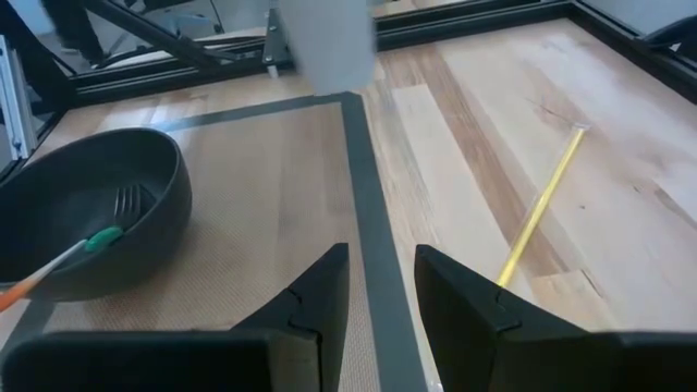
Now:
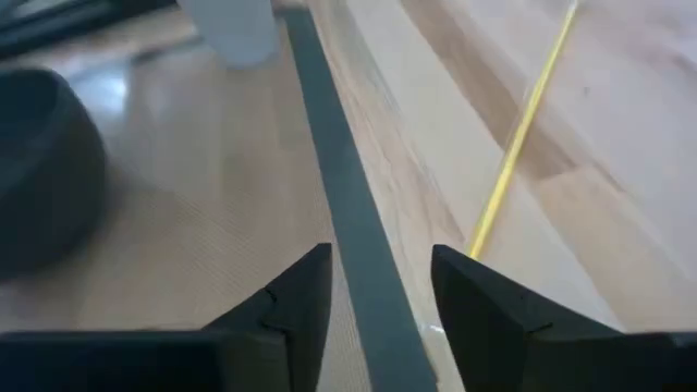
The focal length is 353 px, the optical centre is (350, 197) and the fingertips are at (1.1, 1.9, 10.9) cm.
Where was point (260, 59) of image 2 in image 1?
[316, 133]
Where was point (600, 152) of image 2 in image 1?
[588, 261]
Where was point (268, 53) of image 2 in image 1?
[323, 129]
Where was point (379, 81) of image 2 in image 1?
[414, 170]
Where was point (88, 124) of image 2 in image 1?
[187, 177]
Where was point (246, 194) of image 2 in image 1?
[296, 249]
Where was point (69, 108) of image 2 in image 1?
[179, 165]
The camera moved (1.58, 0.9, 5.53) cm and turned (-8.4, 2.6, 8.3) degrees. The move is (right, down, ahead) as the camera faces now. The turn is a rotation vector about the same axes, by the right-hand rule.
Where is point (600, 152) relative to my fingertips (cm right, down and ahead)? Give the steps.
Match in image 1: (588, 261)
Lens distortion: small
Without the rotation = (588, 261) rotated by (8.4, -2.6, -8.3) degrees = (566, 175)
Disparity in x = 566 - 600 = -34 px
Pixels from centre = 566 - 350 = 216 px
Depth = (focal length · move right - pixels from centre · move ahead) / disparity = (353 · 1.58 - 216 · 5.53) / (-34) = (557.74 - 1194.48) / (-34) = -636.74 / (-34) = 18.7 cm
Right of the camera ≈ 13.5 cm
Down from the camera ≈ -2.4 cm
From the fingertips = (right, down, depth) - fingertips = (13.5, -2.4, 18.7) - (1.1, 1.9, 10.9) = (12.4, -4.3, 7.8) cm
Would the fingertips close on that exact spot? no
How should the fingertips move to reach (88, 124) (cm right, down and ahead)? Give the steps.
Match in image 1: (187, 177)
Lens distortion: small
Without the rotation = (187, 177) rotated by (8.4, -2.6, -8.3) degrees = (160, 149)
Disparity in x = 160 - 88 = 72 px
Pixels from centre = 160 - 350 = -190 px
Depth = (focal length · move right - pixels from centre · move ahead) / disparity = (353 · 1.58 - (-190) · 5.53) / 72 = (557.74 - (-1050.7)) / 72 = 1608.44 / 72 = 22.3 cm
Right of the camera ≈ -16.7 cm
Down from the camera ≈ -4.7 cm
From the fingertips = (right, down, depth) - fingertips = (-16.7, -4.7, 22.3) - (1.1, 1.9, 10.9) = (-17.8, -6.6, 11.4) cm
Would the fingertips close on that exact spot? no
